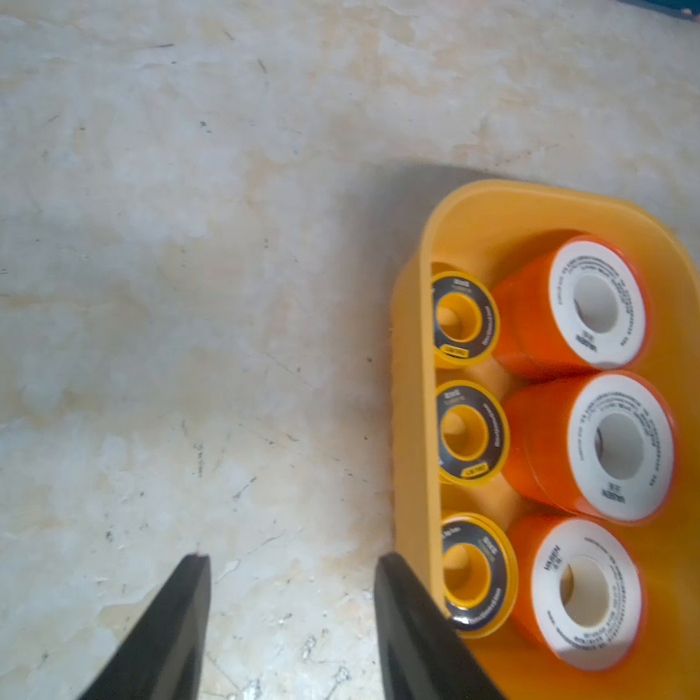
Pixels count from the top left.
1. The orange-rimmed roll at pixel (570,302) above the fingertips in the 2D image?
yes
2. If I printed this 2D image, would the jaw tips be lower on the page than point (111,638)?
no
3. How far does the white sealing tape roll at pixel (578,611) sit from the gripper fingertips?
20.4 cm
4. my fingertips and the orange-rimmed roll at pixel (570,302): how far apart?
20.1 cm
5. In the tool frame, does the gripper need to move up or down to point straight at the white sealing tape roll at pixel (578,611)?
down
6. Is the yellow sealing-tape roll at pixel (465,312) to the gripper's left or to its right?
right
